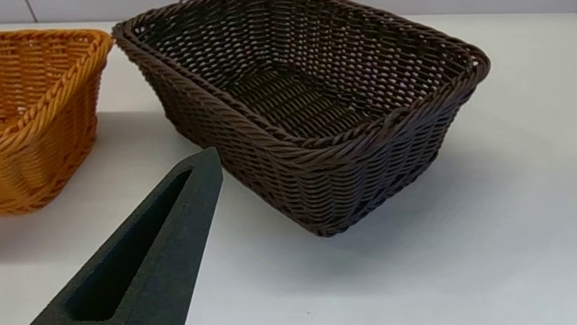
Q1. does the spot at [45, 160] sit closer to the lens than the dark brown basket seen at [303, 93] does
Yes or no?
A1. yes

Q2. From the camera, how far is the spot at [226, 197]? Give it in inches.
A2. Looks like 17.2 inches.

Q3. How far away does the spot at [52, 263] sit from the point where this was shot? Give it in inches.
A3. 15.8 inches.

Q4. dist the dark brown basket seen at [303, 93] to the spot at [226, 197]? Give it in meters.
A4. Roughly 0.164 meters in a straight line.

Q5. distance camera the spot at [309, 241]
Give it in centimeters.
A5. Depth: 38.3 centimeters.

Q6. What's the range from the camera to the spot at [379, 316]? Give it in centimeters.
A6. Around 31.8 centimeters.

